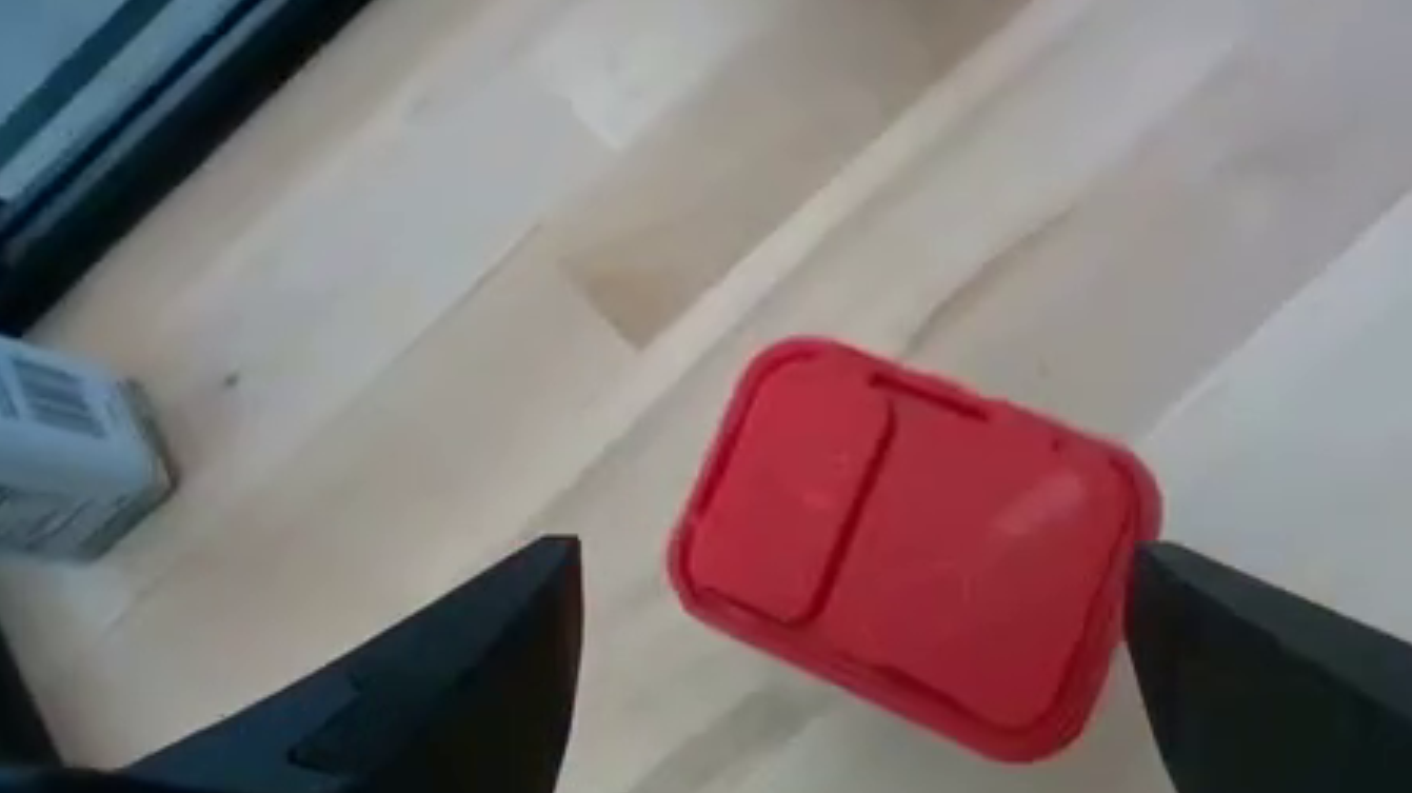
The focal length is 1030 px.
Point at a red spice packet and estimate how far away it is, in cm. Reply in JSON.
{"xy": [911, 544], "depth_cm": 14.9}
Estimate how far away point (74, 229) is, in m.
0.298
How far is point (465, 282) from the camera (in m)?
0.274
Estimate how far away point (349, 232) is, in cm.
28.8
